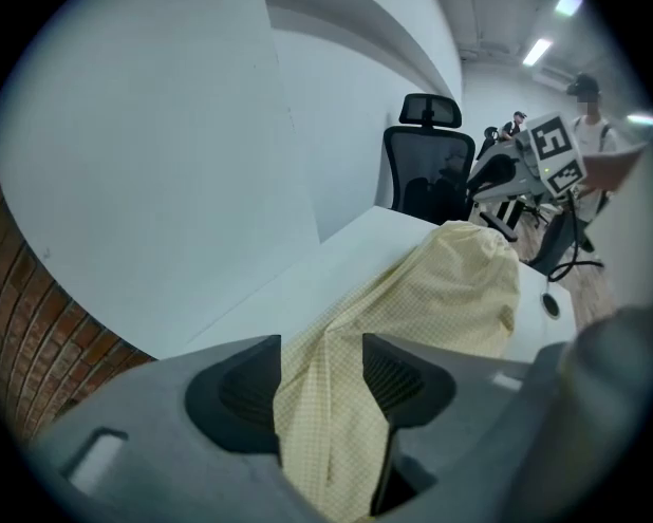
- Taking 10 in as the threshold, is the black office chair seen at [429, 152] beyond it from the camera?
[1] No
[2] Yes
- [2] Yes
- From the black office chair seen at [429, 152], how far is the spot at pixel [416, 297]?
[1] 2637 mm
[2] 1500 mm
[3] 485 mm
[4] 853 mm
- [4] 853 mm
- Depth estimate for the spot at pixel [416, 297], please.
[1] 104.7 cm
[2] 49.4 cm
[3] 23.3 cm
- [3] 23.3 cm
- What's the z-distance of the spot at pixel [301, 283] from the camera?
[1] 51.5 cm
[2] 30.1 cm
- [2] 30.1 cm
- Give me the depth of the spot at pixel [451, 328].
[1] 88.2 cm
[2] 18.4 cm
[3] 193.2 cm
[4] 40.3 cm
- [2] 18.4 cm
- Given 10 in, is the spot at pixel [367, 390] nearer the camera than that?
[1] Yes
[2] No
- [1] Yes
